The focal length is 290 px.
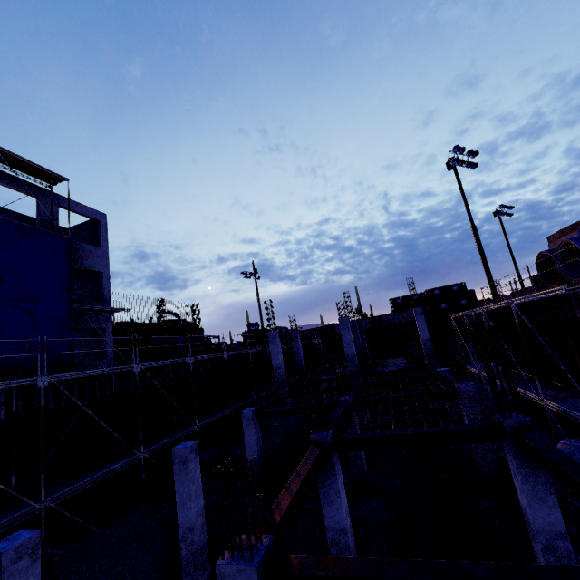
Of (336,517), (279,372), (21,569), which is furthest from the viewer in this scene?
(279,372)

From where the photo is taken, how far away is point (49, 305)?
603 inches

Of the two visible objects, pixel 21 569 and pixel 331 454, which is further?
pixel 331 454

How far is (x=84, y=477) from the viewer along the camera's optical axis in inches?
441

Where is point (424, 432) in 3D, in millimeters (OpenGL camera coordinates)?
(3609, -3828, -7777)

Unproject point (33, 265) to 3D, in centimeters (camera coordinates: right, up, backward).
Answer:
(-1328, 125, -1504)

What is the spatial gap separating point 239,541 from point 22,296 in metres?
16.5

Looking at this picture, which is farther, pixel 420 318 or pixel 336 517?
pixel 420 318

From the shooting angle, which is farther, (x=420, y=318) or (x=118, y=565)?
(x=420, y=318)

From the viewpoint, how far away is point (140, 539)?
36.0 ft

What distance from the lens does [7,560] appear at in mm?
5191

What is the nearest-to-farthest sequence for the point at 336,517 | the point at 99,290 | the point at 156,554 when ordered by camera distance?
the point at 336,517 → the point at 156,554 → the point at 99,290

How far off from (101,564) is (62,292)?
12.7 m

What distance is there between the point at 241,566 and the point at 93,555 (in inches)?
413

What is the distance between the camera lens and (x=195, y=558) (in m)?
9.21

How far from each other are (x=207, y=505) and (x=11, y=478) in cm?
742

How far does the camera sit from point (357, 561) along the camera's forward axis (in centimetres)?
370

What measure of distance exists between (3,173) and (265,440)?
23.0 metres

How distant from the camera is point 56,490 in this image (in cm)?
1022

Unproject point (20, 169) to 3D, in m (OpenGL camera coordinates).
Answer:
(-15.50, 6.90, -16.67)

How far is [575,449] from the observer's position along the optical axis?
31.7ft

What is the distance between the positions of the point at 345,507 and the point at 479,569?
592 cm

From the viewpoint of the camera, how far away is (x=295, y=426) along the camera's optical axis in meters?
23.9
